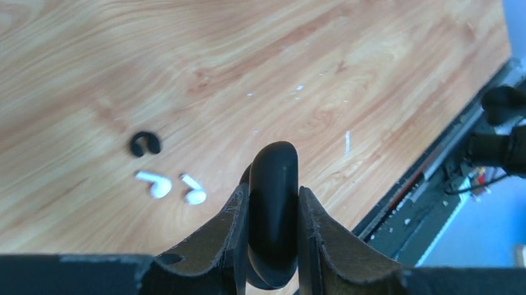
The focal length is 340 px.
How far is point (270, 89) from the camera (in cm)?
37.9
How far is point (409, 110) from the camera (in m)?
0.536
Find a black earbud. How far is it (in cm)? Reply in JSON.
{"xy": [153, 144], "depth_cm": 30.1}
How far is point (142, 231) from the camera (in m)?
0.307
